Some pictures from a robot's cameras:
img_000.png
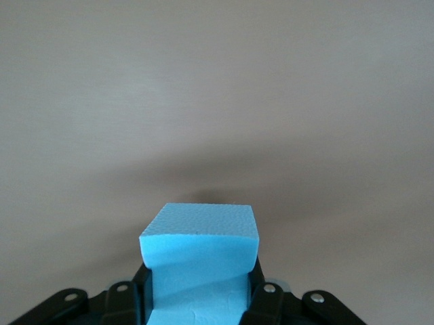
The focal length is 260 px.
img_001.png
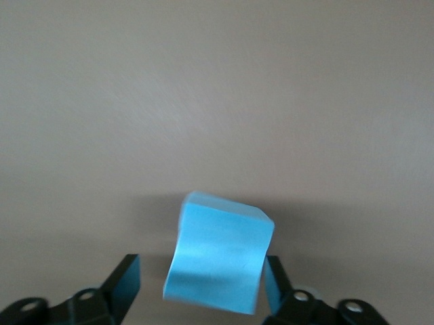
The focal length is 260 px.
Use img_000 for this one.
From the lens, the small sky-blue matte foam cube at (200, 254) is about 13.2 cm away.
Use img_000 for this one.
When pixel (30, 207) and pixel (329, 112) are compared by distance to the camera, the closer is pixel (30, 207).
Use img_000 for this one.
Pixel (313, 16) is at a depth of 27.2 cm.
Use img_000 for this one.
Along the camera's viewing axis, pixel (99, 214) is 26.2 cm out.
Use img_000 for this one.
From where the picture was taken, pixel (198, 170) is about 27.4 cm away.
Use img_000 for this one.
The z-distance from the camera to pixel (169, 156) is 26.7 cm.
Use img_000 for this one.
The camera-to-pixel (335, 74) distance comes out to 28.5 cm.
